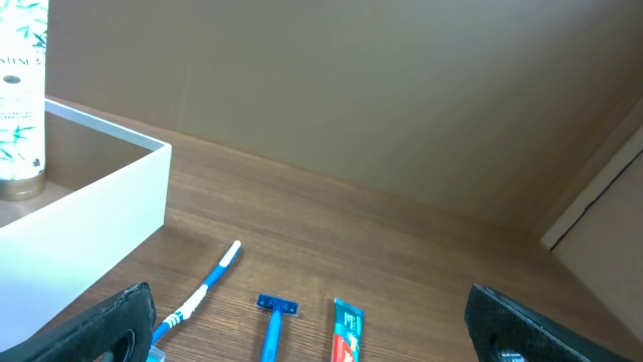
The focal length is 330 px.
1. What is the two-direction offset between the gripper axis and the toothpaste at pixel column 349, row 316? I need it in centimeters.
right 3.0 / down 18.8
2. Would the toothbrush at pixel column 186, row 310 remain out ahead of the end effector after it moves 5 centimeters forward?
yep
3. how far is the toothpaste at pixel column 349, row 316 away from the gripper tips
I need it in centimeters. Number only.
25.5
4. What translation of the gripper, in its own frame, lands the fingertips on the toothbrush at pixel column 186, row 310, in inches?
left 4.5 / down 5.7 / forward 5.2
